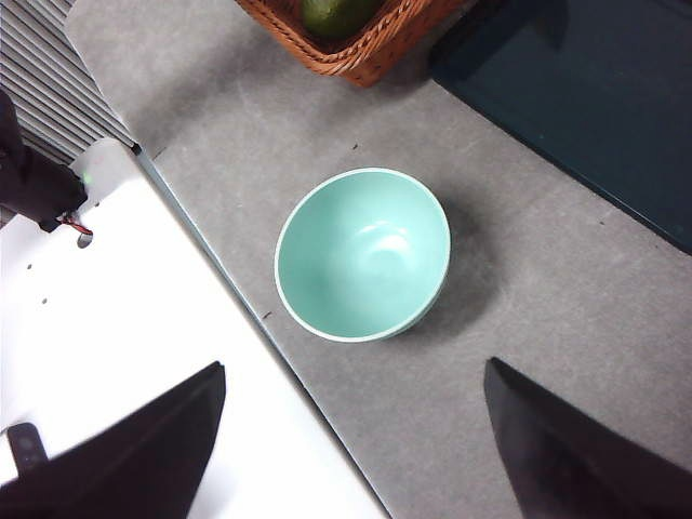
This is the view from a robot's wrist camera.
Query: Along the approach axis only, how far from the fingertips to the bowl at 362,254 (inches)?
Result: 9.6
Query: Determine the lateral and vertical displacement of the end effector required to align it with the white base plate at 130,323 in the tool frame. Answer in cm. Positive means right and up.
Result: [-19.7, -13.7]
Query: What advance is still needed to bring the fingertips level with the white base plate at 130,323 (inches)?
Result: 10.8
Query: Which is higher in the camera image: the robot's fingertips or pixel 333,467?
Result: The robot's fingertips
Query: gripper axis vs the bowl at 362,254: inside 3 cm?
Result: No
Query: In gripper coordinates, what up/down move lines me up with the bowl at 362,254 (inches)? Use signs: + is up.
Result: -2.4
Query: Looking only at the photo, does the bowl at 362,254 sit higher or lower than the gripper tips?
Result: Higher
